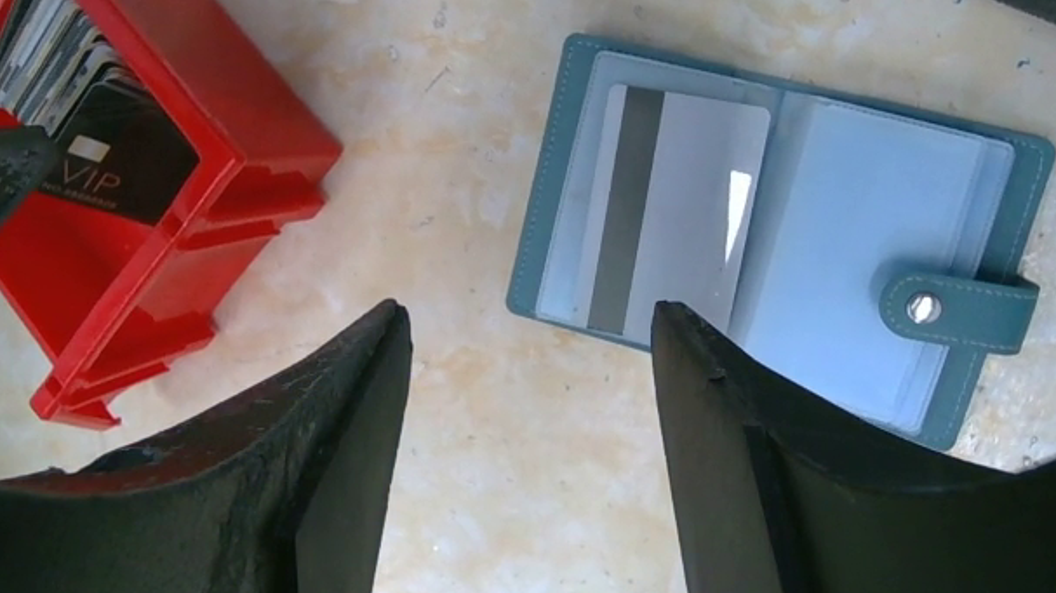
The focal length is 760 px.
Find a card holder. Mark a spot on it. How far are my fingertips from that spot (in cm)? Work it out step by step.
Where the fingertips would meet: at (533, 314), depth ≈ 14.9 cm
Card holder: at (874, 305), depth ≈ 23.9 cm
Forward = object depth − fingertip depth = 23.9 − 14.9 = 9.0 cm
Right of the fingertips ≈ 10.6 cm
Down from the fingertips ≈ 1.0 cm
Straight-line distance = √(forward² + right² + down²) = √(9.0² + 10.6² + 1.0²) = 13.9 cm
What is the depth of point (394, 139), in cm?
30.5
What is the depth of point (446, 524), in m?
0.32
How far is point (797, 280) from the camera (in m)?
0.25
